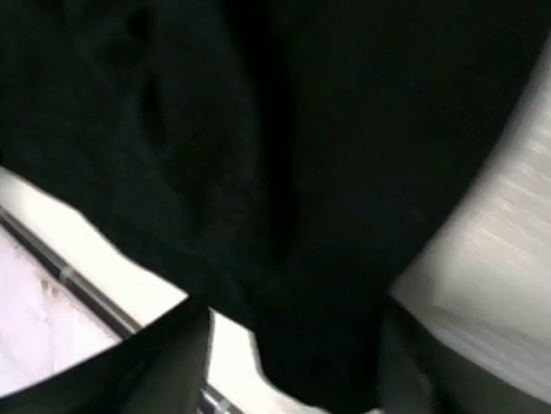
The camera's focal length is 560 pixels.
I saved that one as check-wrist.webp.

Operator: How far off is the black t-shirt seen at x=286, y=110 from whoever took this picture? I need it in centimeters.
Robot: approximately 13.6cm
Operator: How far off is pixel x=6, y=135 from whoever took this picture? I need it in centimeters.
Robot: approximately 22.7cm
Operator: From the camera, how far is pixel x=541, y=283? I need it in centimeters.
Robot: approximately 11.4cm
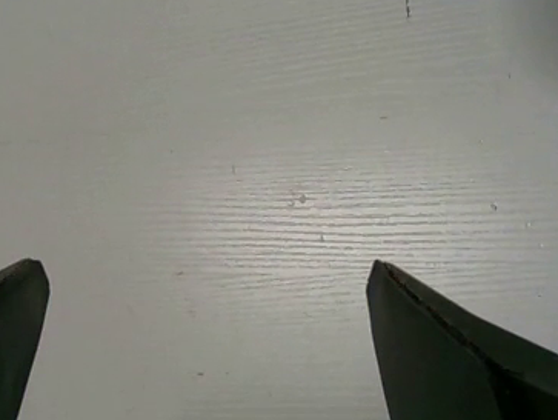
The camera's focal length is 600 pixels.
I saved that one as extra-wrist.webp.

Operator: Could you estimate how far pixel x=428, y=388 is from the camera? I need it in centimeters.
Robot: approximately 10.9cm
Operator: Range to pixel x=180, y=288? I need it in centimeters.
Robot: approximately 31.2cm
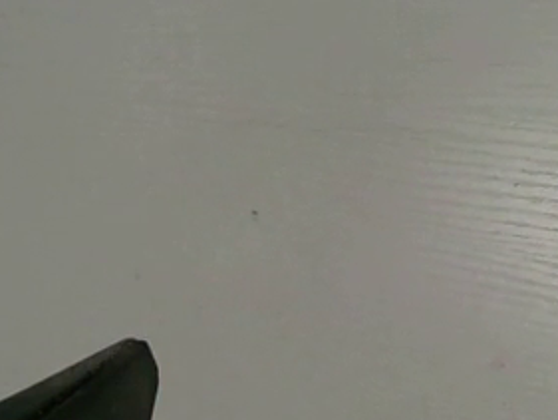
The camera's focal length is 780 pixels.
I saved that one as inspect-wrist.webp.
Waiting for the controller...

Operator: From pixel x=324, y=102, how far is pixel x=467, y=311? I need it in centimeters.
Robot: approximately 11.3cm
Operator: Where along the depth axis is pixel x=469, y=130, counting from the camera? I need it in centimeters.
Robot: approximately 30.2cm
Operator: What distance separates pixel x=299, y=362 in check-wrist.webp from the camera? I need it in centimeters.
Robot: approximately 15.5cm
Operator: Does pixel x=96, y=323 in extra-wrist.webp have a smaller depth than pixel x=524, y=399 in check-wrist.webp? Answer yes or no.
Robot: no
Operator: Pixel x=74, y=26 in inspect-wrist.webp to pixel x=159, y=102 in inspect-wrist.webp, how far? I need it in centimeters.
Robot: approximately 8.0cm
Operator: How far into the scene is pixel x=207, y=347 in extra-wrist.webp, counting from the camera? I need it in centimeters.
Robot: approximately 30.2cm
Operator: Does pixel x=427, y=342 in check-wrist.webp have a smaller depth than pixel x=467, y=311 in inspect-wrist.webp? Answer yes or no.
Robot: yes
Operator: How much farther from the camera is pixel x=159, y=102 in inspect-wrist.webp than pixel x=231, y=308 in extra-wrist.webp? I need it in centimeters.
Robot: 9.1cm
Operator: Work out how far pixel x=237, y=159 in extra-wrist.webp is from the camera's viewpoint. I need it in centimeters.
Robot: approximately 32.1cm
